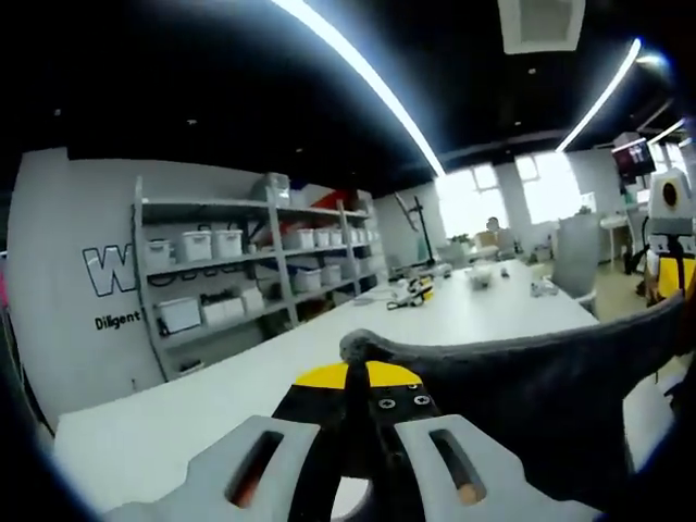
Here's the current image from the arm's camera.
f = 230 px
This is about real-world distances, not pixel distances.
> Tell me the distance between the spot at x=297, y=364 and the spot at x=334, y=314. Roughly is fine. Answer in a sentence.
The distance is about 0.6 metres.
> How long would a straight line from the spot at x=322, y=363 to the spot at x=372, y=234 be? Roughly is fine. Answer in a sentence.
I get 4.2 metres.
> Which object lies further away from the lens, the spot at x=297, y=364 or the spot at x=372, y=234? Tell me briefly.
The spot at x=372, y=234, by depth.
